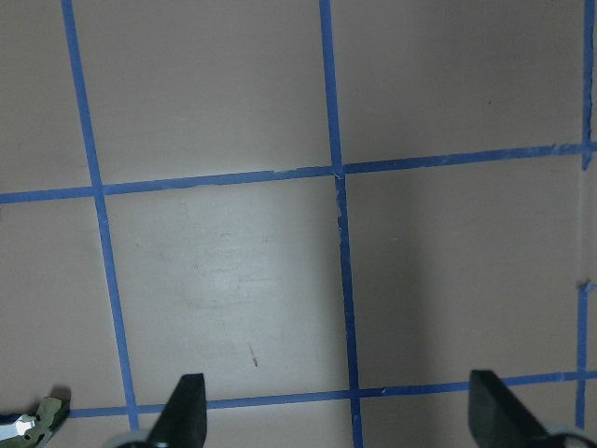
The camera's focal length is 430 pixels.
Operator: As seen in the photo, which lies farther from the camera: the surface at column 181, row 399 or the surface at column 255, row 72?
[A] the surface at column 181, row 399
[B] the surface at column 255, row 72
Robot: B
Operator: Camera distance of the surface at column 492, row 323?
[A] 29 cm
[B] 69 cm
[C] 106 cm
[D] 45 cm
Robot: D
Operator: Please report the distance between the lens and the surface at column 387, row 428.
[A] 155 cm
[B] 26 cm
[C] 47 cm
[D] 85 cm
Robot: C
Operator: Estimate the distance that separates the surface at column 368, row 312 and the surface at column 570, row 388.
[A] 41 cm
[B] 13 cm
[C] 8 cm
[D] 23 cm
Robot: D
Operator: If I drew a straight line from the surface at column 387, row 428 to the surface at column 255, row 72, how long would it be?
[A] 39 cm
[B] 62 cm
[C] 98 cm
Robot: A
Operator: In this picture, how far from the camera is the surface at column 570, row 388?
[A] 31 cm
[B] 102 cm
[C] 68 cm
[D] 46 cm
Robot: D
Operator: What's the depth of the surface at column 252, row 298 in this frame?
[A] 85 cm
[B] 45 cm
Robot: B
